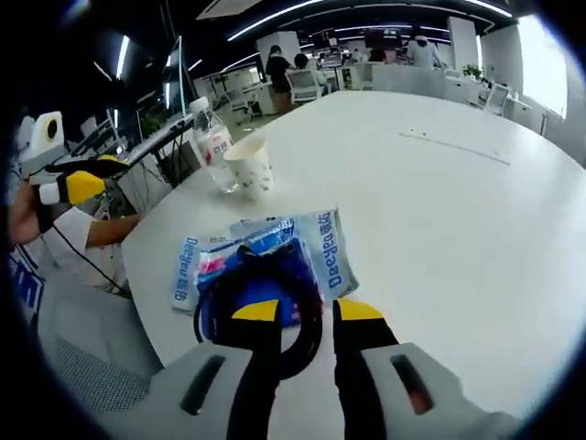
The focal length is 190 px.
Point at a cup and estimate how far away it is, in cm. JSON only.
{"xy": [247, 158], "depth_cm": 23.3}
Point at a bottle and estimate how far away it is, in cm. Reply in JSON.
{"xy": [212, 137], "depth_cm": 26.0}
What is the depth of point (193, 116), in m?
0.24
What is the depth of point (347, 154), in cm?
34.0
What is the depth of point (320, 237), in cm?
19.7
